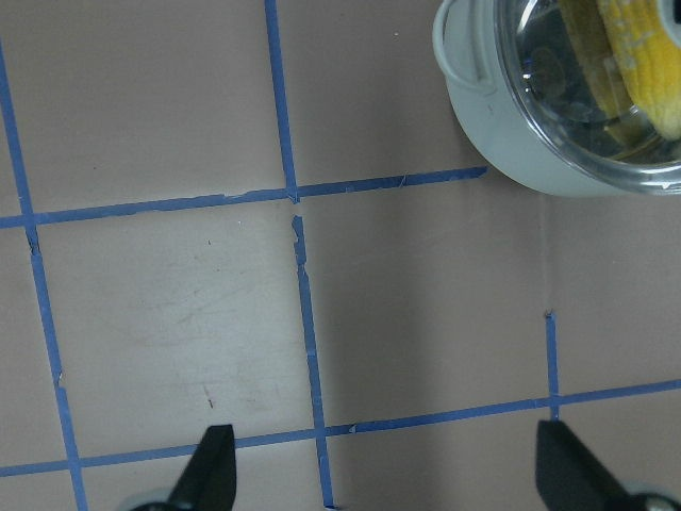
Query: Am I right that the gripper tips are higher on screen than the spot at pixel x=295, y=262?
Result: No.
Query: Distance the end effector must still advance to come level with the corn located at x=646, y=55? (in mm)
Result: 239mm.
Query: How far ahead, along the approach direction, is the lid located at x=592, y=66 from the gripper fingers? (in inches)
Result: 11.1in.
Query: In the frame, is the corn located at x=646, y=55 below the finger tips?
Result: No.
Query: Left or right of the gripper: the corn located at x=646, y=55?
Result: Right.
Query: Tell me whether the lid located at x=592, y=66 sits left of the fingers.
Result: No.
